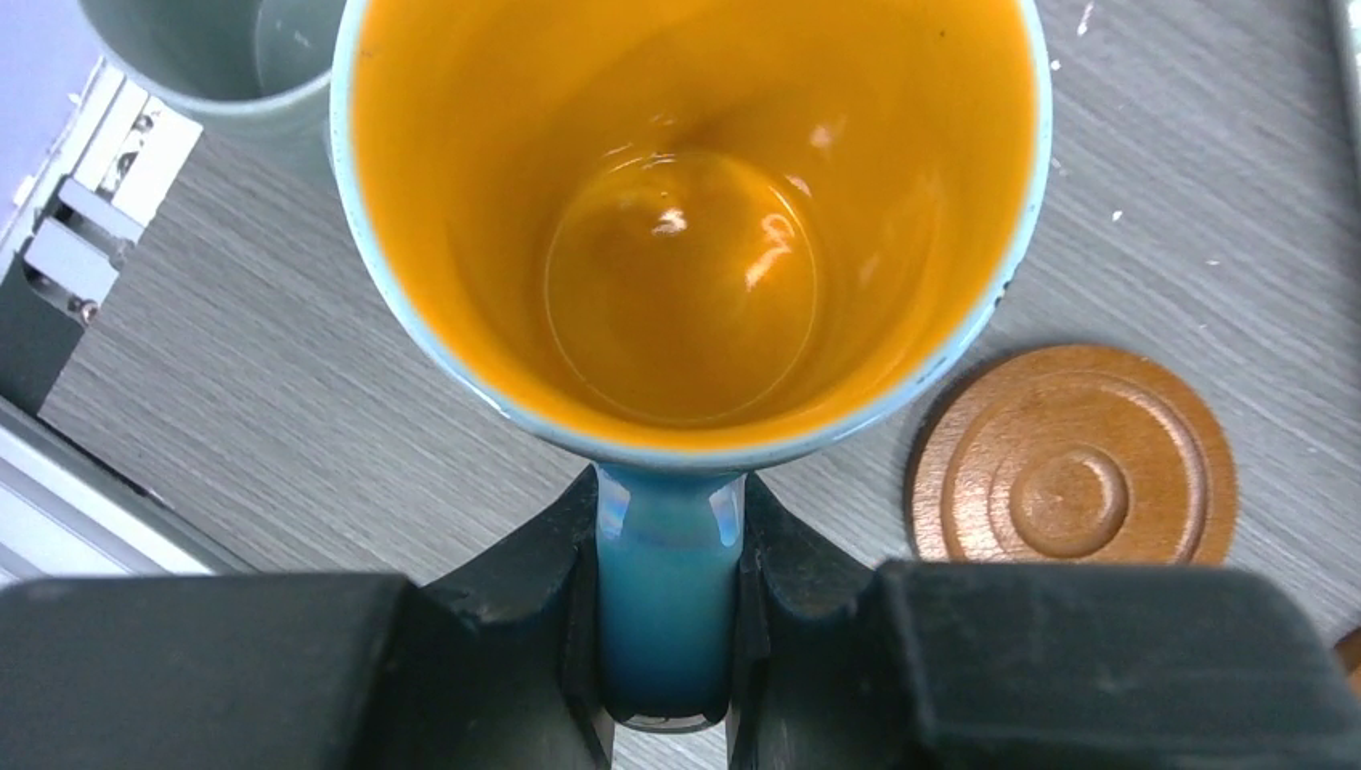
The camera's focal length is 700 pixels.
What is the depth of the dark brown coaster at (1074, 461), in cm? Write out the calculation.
True size ≈ 10.3 cm
Edges: (920, 453), (1230, 453)
Apparent size = 1230 - 920 = 310 px
Distance = focal length × true size / apparent size = 700 × 10.3 / 310 = 23.3 cm
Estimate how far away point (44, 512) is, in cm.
26.8
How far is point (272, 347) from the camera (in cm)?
25.9
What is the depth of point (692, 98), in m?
0.132
